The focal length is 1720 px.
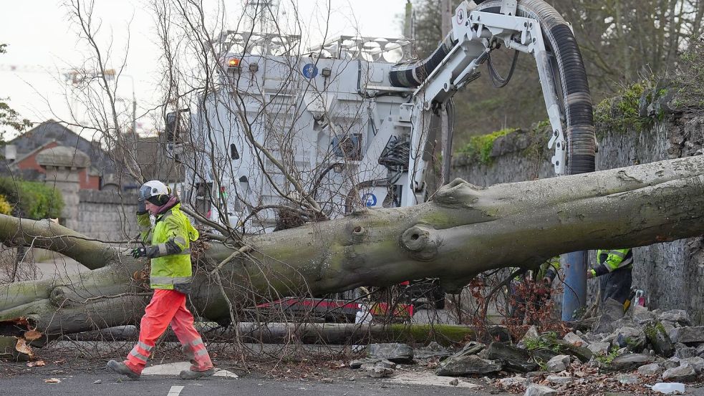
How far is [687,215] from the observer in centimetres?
1411

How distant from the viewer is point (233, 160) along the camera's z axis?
71.4ft

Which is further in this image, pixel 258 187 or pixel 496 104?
pixel 496 104

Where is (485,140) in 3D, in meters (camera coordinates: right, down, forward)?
(2.76, -1.19, 35.59)

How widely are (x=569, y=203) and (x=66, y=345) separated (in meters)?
4.75

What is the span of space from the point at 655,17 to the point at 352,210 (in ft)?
79.9

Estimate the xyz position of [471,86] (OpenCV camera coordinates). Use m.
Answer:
(3.64, -3.40, 52.31)

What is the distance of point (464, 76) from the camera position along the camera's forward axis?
21.4 m

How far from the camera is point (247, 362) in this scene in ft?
47.0

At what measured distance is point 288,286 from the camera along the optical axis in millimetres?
14578

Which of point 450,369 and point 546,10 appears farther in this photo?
point 546,10

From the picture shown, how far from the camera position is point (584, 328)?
1756 centimetres

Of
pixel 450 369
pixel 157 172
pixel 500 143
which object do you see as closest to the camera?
pixel 450 369

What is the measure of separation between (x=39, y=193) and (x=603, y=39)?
15.6 m

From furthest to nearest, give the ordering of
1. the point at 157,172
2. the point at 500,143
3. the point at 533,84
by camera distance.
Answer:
the point at 533,84 > the point at 500,143 > the point at 157,172

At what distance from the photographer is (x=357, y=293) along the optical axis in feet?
55.5

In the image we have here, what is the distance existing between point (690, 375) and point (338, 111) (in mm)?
10688

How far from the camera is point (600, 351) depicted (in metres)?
14.4

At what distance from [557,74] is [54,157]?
3084cm

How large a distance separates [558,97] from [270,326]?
4562mm

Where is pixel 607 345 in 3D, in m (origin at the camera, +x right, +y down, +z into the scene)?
(2.18, 1.26, 14.66)

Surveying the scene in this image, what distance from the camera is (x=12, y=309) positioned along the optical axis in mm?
14500

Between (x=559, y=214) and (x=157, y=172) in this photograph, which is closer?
(x=559, y=214)
